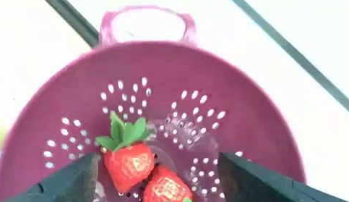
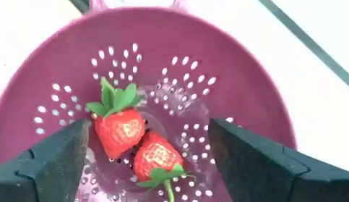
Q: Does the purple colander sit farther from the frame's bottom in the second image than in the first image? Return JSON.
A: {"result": "yes"}
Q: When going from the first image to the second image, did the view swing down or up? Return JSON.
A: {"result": "down"}
